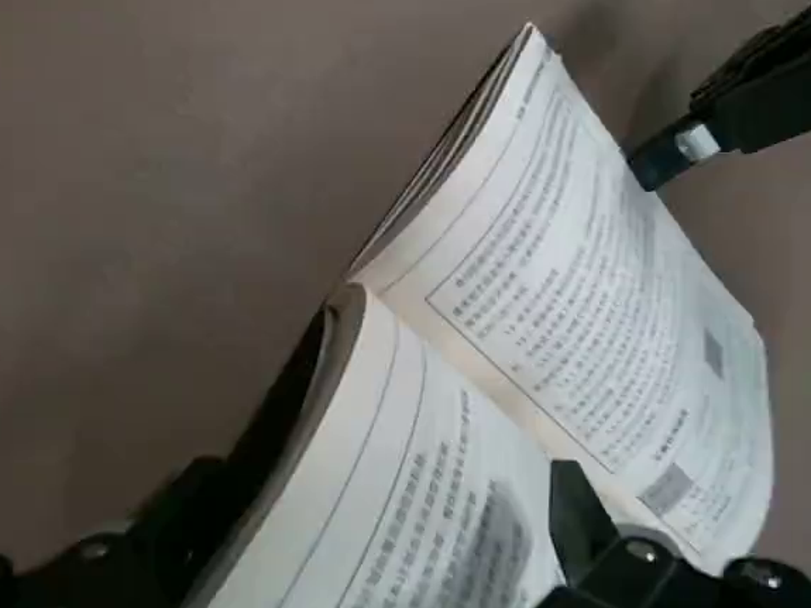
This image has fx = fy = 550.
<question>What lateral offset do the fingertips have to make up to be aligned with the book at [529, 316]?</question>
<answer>Right: 1.8 in.</answer>
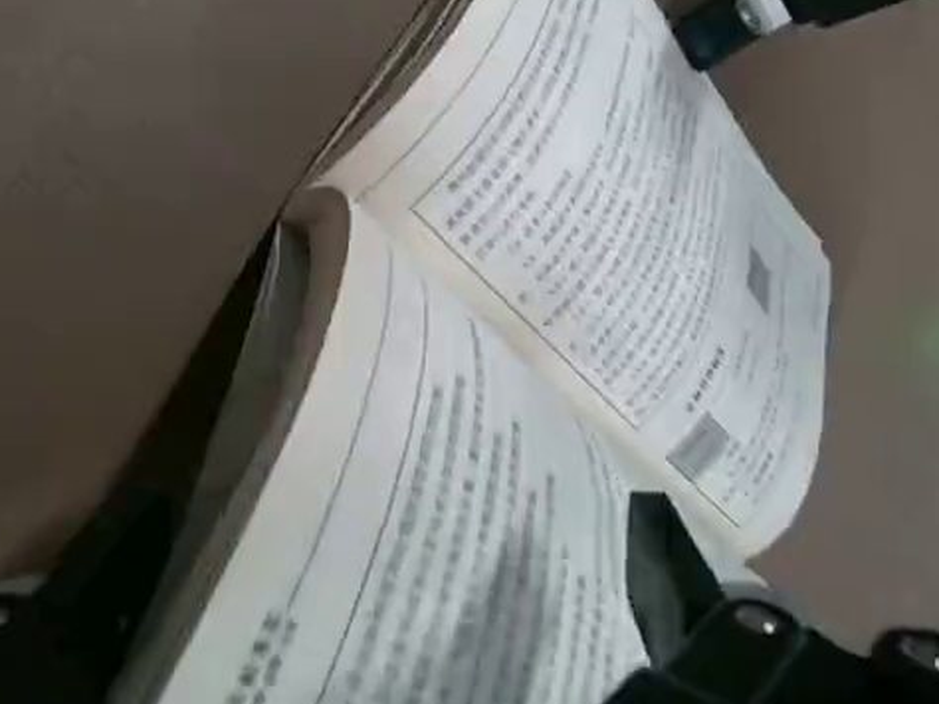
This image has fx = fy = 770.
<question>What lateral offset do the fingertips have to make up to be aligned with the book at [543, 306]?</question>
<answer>Right: 1.4 in.</answer>
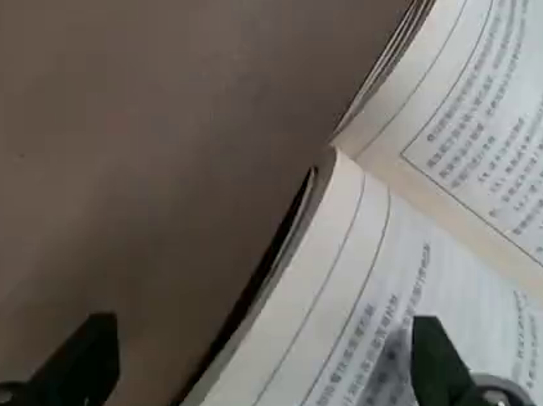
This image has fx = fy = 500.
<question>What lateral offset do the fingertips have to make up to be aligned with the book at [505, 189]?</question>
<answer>Right: 3.6 in.</answer>
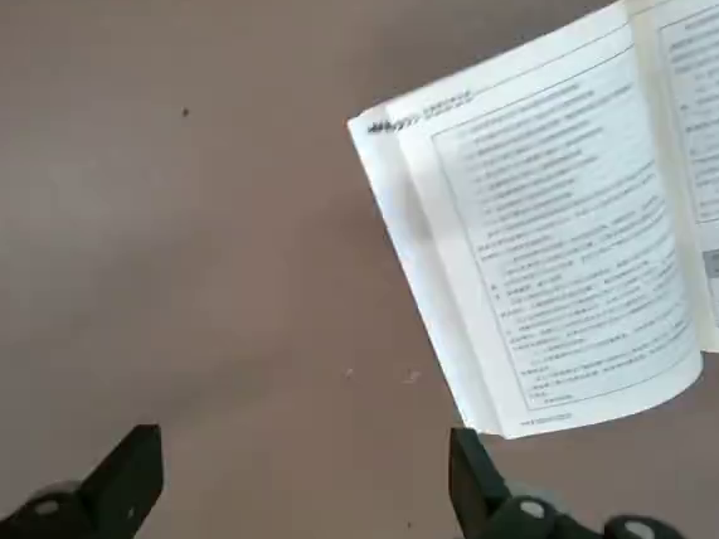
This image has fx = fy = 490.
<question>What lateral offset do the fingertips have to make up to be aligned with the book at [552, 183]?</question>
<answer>Right: 4.9 in.</answer>
